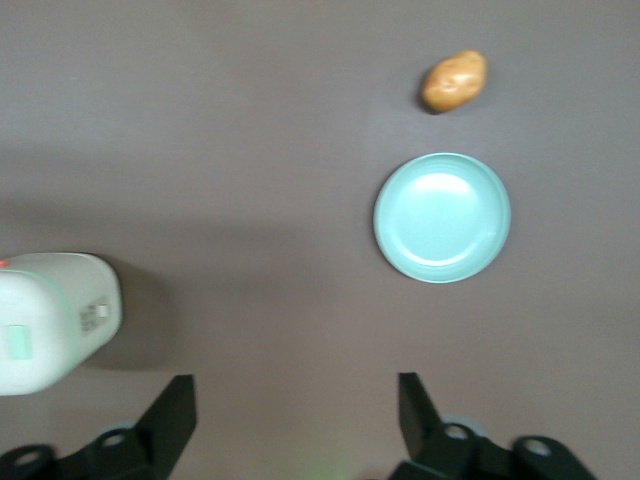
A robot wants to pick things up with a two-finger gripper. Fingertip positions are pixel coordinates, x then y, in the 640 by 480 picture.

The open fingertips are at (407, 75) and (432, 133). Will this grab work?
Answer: No

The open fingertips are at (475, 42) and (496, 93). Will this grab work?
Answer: No

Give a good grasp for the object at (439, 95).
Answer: [[439, 56], [465, 111]]

